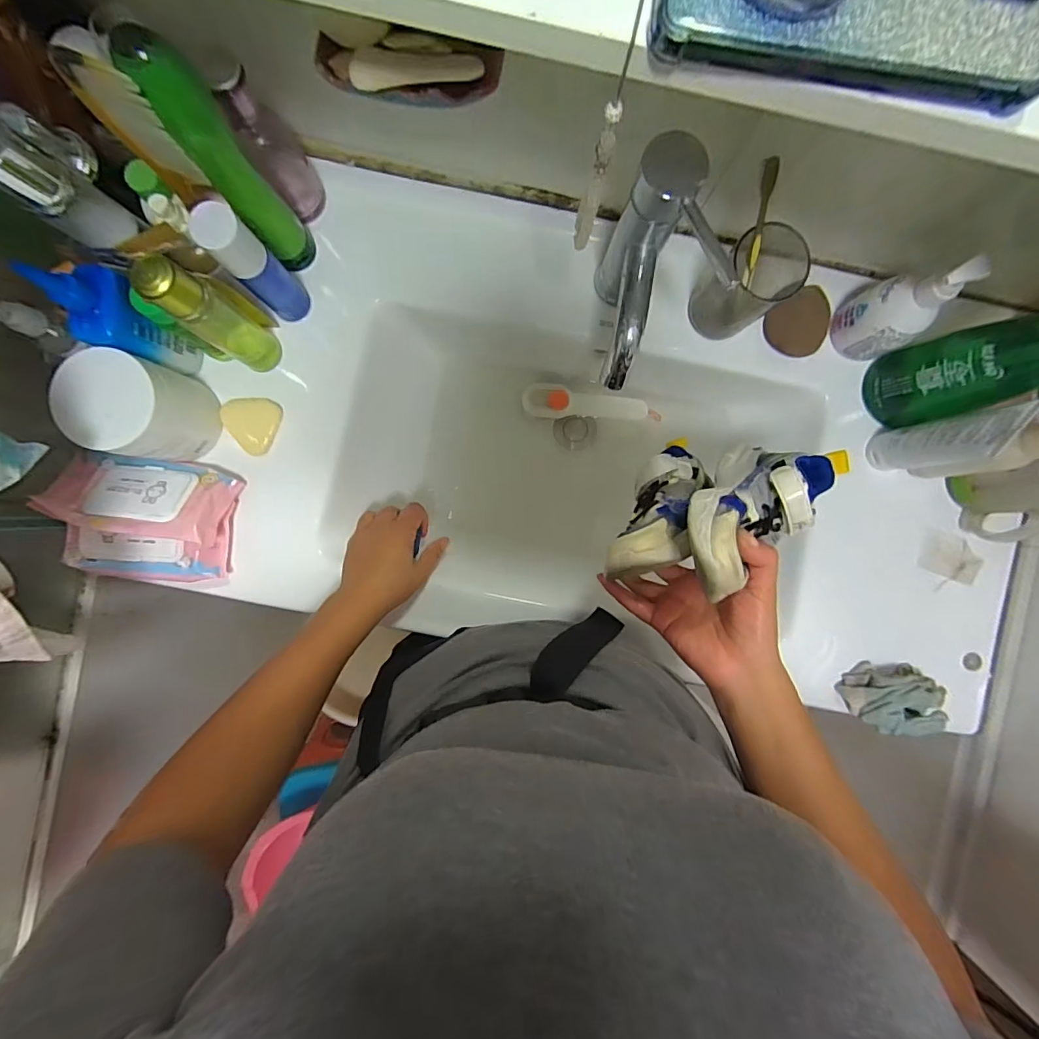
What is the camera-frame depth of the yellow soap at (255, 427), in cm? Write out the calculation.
Edges: (220, 418), (283, 418)
Actual span parallel to the image plane: about 6.7 cm
Apparent span = 283 - 220 = 63 px
Focal length: about 470 px
Distance = focal length * actual span / apparent span = 470 * 6.7 / 63 = 50.0 cm
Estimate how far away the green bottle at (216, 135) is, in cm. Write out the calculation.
Edges: (117, 23), (310, 265)
Actual span parallel to the image plane: about 26.3 cm
Apparent span = sqrt((310 - 117)^2 + (265 - 23)^2) = 310 px
Distance = focal length * actual span / apparent span = 470 * 26.3 / 310 = 39.9 cm
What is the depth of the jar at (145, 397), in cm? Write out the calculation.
Edges: (48, 392), (221, 418)
Actual span parallel to the image plane: about 17.0 cm
Apparent span = sqrt((221 - 48)^2 + (418 - 392)^2) = 175 px
Distance = focal length * actual span / apparent span = 470 * 17.0 / 175 = 45.7 cm
